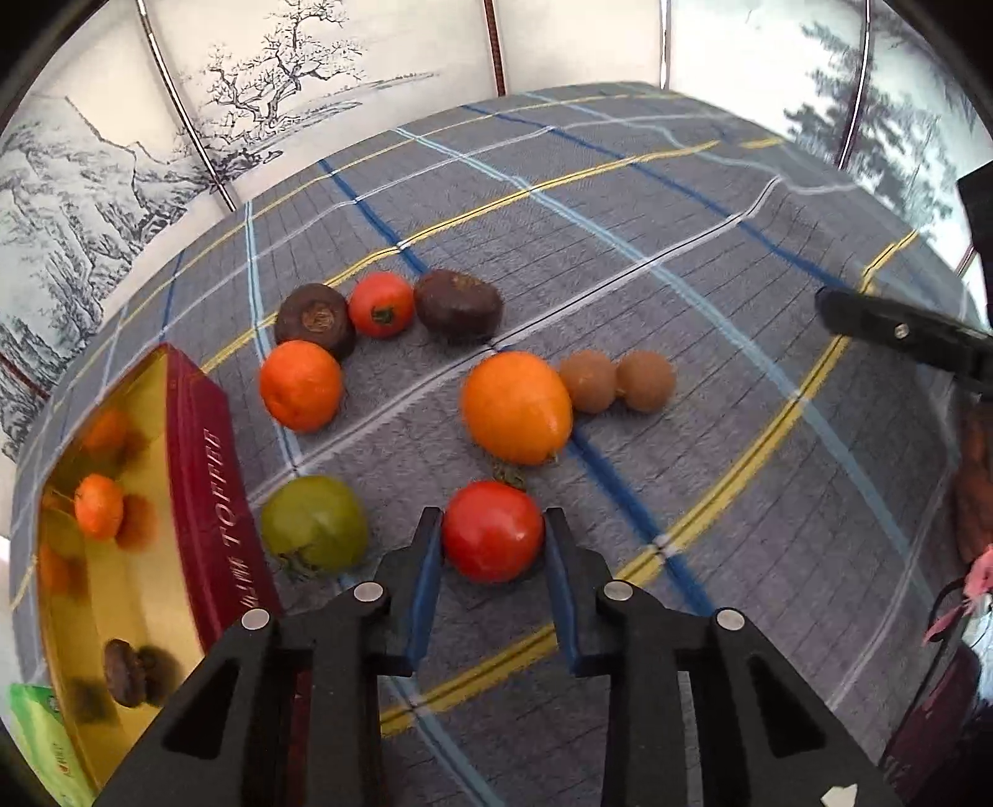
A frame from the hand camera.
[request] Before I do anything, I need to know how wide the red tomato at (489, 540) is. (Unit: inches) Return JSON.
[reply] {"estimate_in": 1.1}
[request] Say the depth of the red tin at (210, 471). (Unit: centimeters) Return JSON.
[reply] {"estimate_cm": 12.6}
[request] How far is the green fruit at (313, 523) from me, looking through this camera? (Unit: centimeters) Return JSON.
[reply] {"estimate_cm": 10.6}
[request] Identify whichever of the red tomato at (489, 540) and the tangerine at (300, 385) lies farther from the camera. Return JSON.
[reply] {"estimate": "tangerine"}
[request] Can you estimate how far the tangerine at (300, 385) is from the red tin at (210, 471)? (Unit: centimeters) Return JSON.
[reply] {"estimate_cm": 5.5}
